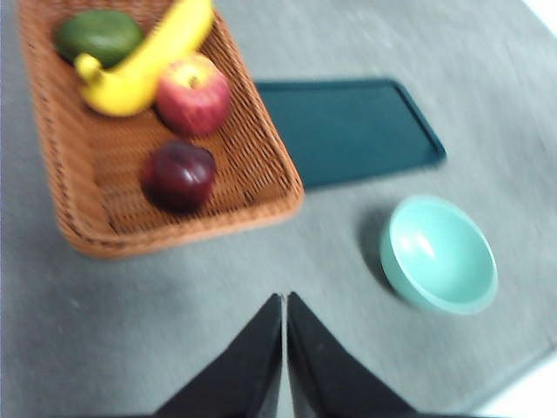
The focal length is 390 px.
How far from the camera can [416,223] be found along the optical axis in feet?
1.466

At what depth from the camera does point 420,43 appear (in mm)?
694

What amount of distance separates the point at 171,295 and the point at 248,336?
10.26 inches

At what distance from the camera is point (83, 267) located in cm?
32.2

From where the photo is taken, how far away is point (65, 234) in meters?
0.273

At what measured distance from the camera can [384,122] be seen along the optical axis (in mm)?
545

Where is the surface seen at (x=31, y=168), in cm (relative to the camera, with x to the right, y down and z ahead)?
(-22.3, -3.6, 34.9)

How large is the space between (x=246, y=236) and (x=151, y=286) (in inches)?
3.91

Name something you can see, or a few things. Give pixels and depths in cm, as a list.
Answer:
- plum [179, 174]: 32.1 cm
- flat dark tray [348, 129]: 51.2 cm
- grey table [174, 322]: 32.5 cm
- red apple [193, 94]: 35.7 cm
- green fruit [98, 36]: 37.1 cm
- brown wicker basket [78, 157]: 32.9 cm

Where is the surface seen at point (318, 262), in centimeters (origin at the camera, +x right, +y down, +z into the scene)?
(3.3, 5.4, 40.0)

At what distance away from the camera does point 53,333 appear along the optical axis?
0.293 meters

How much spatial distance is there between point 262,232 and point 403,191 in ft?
0.663

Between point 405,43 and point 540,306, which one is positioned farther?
point 405,43

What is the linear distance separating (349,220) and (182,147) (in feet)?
0.670

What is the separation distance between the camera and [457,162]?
559 mm

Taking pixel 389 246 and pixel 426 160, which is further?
pixel 426 160

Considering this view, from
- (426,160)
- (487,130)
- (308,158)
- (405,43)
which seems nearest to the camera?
(308,158)

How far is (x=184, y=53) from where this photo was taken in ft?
1.297
